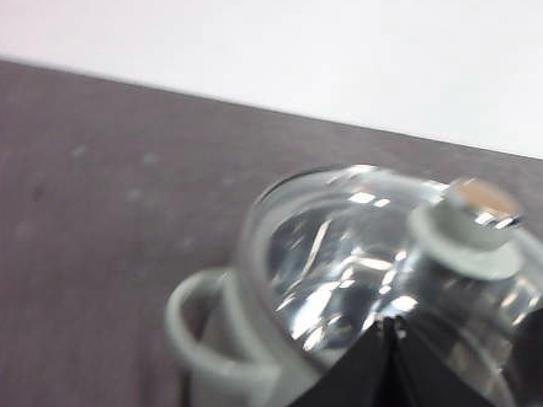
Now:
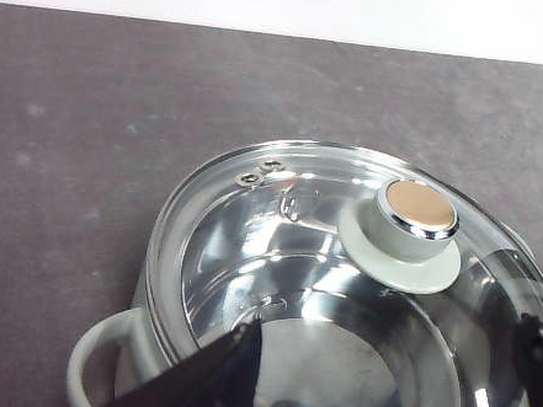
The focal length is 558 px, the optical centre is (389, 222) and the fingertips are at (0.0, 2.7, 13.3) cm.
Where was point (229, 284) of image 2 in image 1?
[303, 299]
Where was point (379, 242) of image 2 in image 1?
[450, 232]
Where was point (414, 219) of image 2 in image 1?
[483, 207]
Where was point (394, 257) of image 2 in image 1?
[461, 248]
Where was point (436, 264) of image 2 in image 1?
[497, 258]
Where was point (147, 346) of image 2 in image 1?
[240, 313]
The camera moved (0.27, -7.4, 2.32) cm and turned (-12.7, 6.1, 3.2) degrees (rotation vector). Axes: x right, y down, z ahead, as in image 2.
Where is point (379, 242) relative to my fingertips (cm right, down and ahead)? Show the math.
Match in image 1: (450, 232)
Lens distortion: small
With the camera's turn undone = (450, 232) rotated by (12.7, -6.1, -3.2) degrees = (388, 105)
Shift in y = 105 - 242 = -137 px
Pixels from centre = 105 - 222 = -117 px
Depth = (focal length * move down - pixels from centre * move ahead) / shift = (558 * (-7.4) - (-117) * 2.32) / (-137) = (-4129.2 - (-271.44)) / (-137) = -3857.76 / (-137) = 28.2 cm
Right of the camera = (x - centre x) * depth / focal length = (379 - 389) * 28.2 / 558 = -0.5 cm
Down from the camera = (y - centre y) * depth / focal length = (242 - 222) * 28.2 / 558 = 1.0 cm
From the fingertips = (right, down, depth) - fingertips = (-0.5, 1.0, 28.2) - (0.0, 2.7, 13.3) = (-0.5, -1.7, 14.9) cm
Between the fingers? no
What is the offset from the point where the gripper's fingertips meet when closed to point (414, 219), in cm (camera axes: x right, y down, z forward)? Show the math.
Match in image 1: (483, 207)
Lens distortion: small
With the camera's turn undone = (483, 207) rotated by (12.7, -6.1, -3.2) degrees = (420, 78)
Shift in y = 78 - 219 = -141 px
Pixels from centre = 78 - 222 = -144 px
Depth = (focal length * move down - pixels from centre * move ahead) / shift = (558 * (-7.4) - (-144) * 2.32) / (-141) = (-4129.2 - (-334.08)) / (-141) = -3795.12 / (-141) = 26.9 cm
Right of the camera = (x - centre x) * depth / focal length = (414 - 389) * 26.9 / 558 = 1.2 cm
Down from the camera = (y - centre y) * depth / focal length = (219 - 222) * 26.9 / 558 = -0.1 cm
From the fingertips = (right, down, depth) - fingertips = (1.2, -0.1, 26.9) - (0.0, 2.7, 13.3) = (1.2, -2.8, 13.6) cm
Between the fingers? no
